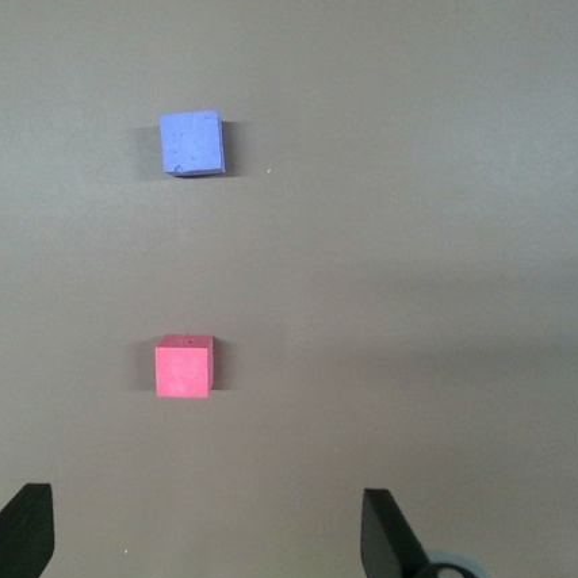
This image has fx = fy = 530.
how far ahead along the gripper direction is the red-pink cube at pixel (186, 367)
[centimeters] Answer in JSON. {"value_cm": 42.8}
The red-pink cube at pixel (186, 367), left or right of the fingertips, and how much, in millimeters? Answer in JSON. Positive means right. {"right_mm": -53}
